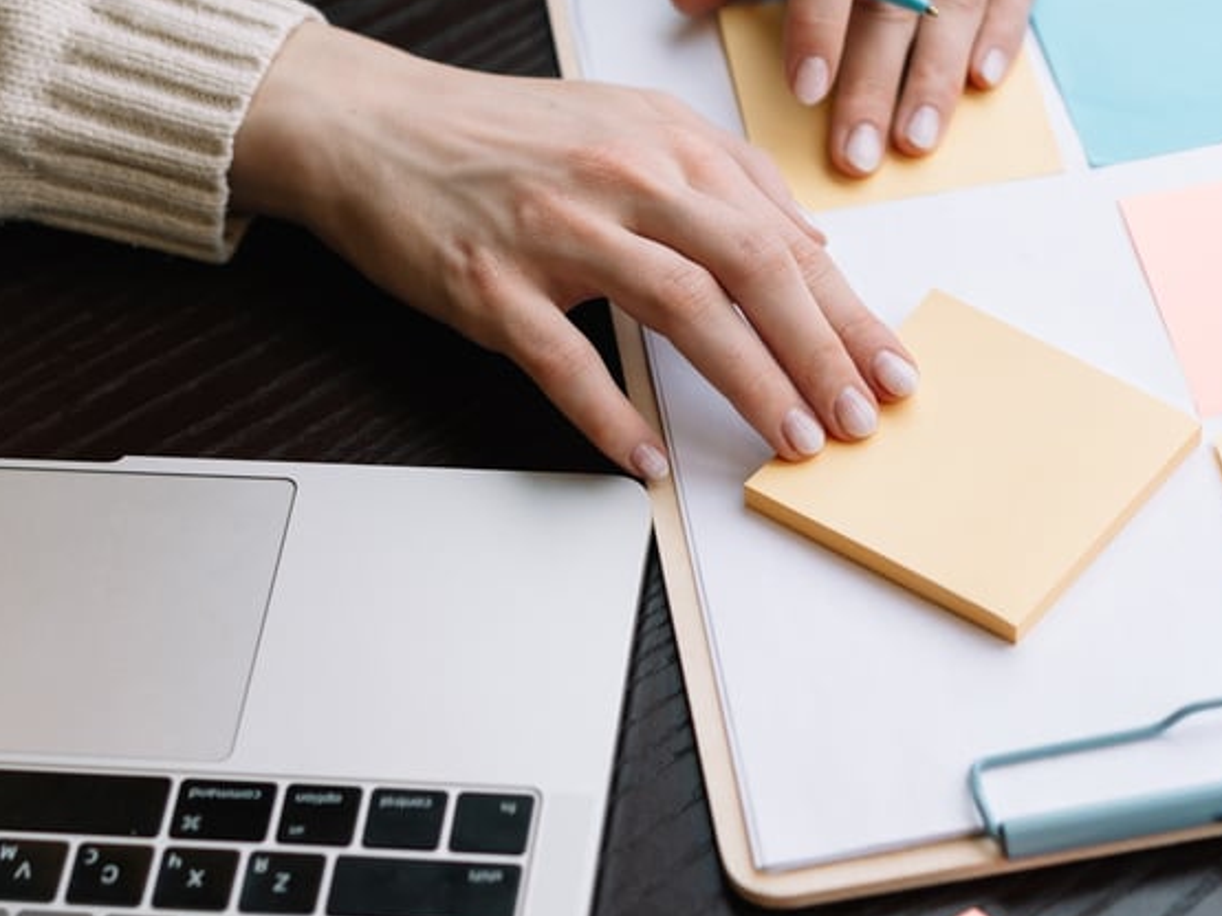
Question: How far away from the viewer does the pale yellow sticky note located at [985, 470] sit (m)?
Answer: 0.772 meters

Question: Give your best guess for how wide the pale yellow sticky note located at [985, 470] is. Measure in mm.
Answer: 84 millimeters

